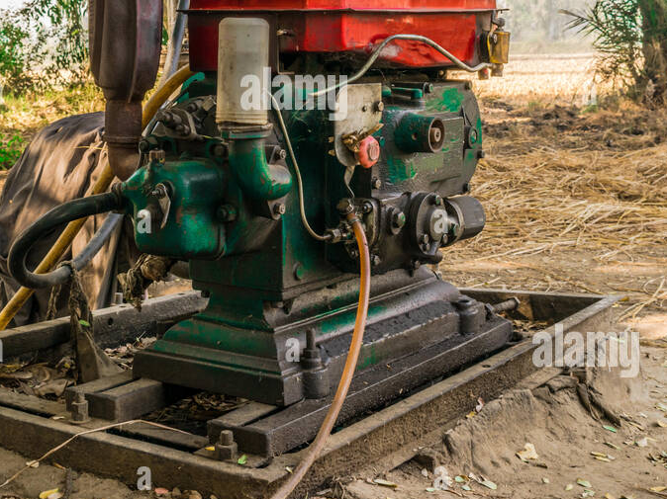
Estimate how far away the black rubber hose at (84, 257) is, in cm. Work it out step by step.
Edges: (10, 275), (121, 183)
Real size ≈ 37.2 cm
Size in the image = √((121 − 10)² + (275 − 183)²) = 144 px
Focal length ≈ 1050 px
Depth = focal length × real size ÷ size in the image = 1050 × 37.2 ÷ 144 = 271.2 cm
